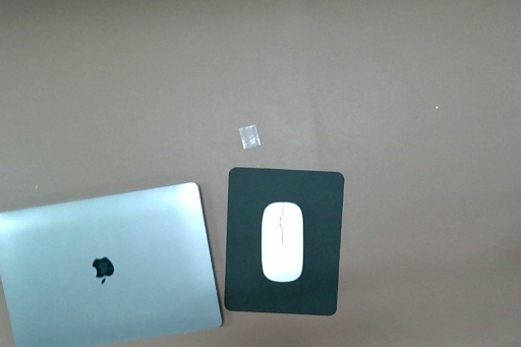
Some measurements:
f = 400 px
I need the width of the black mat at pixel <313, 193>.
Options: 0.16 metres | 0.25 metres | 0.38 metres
0.16 metres
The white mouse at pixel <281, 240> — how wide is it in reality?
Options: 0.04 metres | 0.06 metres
0.06 metres
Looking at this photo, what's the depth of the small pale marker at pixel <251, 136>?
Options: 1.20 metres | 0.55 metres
0.55 metres
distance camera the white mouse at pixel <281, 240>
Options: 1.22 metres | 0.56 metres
0.56 metres
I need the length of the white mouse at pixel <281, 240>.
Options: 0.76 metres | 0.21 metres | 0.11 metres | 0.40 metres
0.11 metres
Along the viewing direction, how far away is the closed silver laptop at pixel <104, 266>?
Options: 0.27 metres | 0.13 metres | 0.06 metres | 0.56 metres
0.56 metres
